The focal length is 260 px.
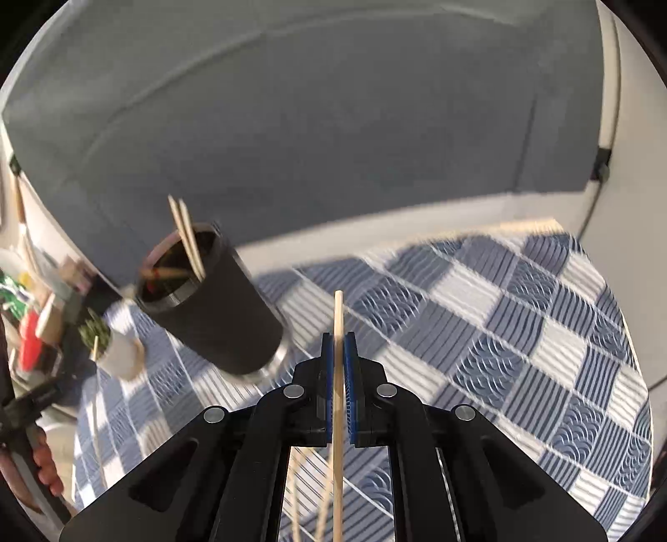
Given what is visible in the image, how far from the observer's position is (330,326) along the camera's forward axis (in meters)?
0.31

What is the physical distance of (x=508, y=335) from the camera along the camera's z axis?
24.0 centimetres

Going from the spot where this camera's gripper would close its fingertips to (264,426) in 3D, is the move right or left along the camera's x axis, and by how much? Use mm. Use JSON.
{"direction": "left", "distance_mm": 20}

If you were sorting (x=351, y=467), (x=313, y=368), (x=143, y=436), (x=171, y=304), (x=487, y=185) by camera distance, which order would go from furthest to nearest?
(x=487, y=185) > (x=143, y=436) > (x=351, y=467) > (x=171, y=304) > (x=313, y=368)

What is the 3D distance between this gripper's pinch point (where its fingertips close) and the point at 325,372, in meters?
0.04

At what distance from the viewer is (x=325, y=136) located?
0.968 feet

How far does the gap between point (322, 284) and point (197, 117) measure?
0.937 feet

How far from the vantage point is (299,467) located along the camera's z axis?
0.21 m

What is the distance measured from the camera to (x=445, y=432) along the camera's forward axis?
63 millimetres

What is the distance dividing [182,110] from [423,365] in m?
0.42

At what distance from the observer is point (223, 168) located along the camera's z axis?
0.31 meters

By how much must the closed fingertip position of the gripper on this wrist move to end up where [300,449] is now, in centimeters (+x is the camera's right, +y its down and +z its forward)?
(-3.3, 14.1, 9.2)

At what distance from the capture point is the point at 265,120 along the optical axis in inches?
10.59

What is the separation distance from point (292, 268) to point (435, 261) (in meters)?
0.21

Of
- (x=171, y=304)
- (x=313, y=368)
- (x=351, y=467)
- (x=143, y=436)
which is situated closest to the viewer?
(x=313, y=368)

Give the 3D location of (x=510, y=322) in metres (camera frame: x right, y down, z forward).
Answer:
(0.213, 0.054, 0.248)

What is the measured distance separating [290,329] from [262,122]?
26.6cm

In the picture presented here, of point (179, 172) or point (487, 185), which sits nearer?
point (179, 172)

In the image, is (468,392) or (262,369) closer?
(468,392)

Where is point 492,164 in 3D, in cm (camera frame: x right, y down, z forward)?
(25.7, -18.1, 32.4)

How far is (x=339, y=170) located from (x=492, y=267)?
250 mm

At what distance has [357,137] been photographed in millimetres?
298

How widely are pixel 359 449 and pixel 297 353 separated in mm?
134

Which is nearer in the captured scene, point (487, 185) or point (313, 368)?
point (313, 368)

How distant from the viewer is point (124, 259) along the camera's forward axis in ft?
1.39

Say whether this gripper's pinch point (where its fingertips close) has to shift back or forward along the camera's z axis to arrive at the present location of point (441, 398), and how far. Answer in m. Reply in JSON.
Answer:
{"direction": "forward", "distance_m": 0.094}

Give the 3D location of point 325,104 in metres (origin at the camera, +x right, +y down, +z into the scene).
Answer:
(-0.008, -0.210, 0.260)
